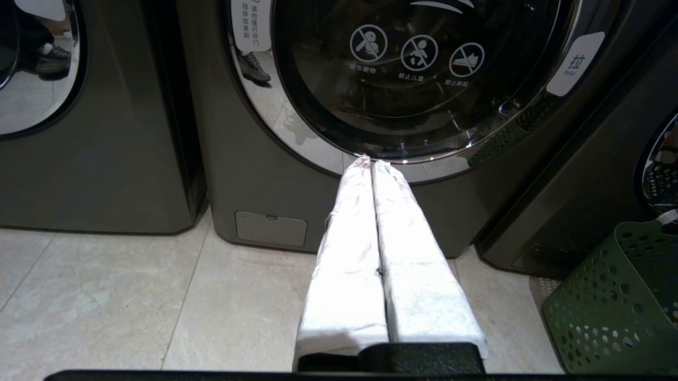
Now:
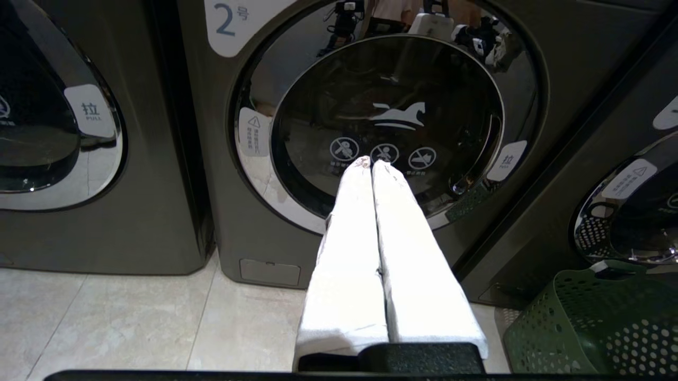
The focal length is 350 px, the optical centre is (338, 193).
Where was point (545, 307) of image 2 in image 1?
[604, 265]
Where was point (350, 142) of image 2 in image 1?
[376, 32]
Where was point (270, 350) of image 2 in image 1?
[271, 320]
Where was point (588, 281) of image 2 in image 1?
[651, 237]
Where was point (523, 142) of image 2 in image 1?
[600, 33]
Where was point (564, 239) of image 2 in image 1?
[628, 183]
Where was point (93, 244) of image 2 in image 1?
[58, 190]
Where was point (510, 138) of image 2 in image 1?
[583, 27]
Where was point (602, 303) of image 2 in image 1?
[661, 267]
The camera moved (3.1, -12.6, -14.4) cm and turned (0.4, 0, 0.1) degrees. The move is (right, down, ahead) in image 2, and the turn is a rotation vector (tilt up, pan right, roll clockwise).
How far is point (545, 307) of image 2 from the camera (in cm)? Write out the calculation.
In image 1: (604, 265)
Lens distortion: small
Corrected for the turn = (604, 265) rotated by (-0.4, 0, -0.1) degrees = (605, 267)
Parallax in x = 605 - 545 = 60 px
Pixels from centre = 605 - 338 = 267 px
Depth = (focal length * move right - pixels from centre * move ahead) / parallax = (350 * 3.1 - 267 * (-14.4)) / 60 = (1085 - (-3844.8)) / 60 = 4929.8 / 60 = 82.2 cm
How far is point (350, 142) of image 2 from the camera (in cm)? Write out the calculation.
In image 1: (376, 32)
Lens distortion: small
Corrected for the turn = (376, 32) rotated by (-0.4, 0, -0.1) degrees = (376, 35)
Parallax in y = 35 - 142 = -107 px
Pixels from centre = 35 - 193 = -158 px
Depth = (focal length * move down - pixels from centre * move ahead) / parallax = (350 * (-12.6) - (-158) * (-14.4)) / (-107) = (-4410 - 2275.2) / (-107) = -6685.2 / (-107) = 62.5 cm
